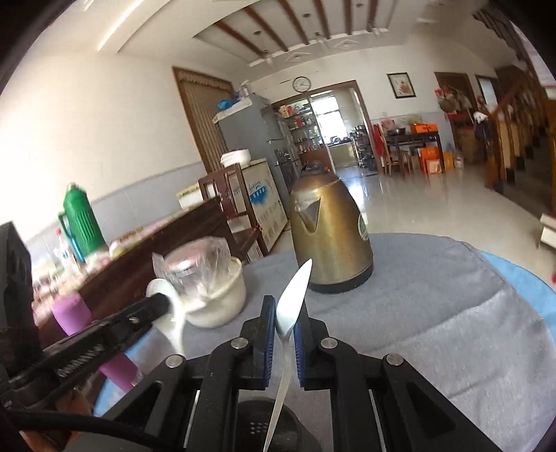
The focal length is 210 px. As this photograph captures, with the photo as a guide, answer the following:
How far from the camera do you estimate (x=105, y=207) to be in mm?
1130

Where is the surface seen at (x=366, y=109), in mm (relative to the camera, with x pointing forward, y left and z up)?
(3253, -1633, 2590)

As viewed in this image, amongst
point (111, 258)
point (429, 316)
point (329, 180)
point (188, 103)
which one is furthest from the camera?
point (188, 103)

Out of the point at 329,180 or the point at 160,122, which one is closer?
the point at 329,180

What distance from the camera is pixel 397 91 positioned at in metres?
2.845

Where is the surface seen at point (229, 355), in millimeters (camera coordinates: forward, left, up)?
(70, 19, -41)

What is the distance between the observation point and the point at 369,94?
307.3 centimetres

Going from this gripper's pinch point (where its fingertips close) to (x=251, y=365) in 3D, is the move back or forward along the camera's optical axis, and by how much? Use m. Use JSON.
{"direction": "back", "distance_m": 0.060}

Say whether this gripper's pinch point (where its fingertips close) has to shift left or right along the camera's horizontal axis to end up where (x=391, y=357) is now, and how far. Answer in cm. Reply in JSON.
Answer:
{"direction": "right", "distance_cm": 4.2}

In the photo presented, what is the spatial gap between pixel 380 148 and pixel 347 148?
812 mm

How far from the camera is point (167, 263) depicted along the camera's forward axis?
1.235ft

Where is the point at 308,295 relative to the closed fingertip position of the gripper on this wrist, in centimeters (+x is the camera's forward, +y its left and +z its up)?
(27.7, -5.2, -6.2)

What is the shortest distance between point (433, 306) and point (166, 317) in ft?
1.157

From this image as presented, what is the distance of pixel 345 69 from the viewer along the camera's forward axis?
9.651ft

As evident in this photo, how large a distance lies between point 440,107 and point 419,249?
4514mm

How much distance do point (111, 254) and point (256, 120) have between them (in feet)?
8.201

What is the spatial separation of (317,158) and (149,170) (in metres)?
3.362

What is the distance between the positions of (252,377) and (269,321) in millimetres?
33

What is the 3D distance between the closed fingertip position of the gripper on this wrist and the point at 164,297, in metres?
0.103

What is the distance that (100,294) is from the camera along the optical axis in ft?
1.178

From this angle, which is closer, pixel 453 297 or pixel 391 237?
pixel 453 297

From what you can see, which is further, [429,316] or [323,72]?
[323,72]

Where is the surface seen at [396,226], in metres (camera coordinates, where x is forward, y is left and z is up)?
(1.739, -1.046, 0.166)

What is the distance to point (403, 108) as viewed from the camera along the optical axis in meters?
2.971

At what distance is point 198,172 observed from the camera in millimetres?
2159

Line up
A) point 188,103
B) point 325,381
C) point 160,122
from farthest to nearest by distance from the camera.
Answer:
point 188,103
point 160,122
point 325,381

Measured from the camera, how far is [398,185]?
9.045 feet
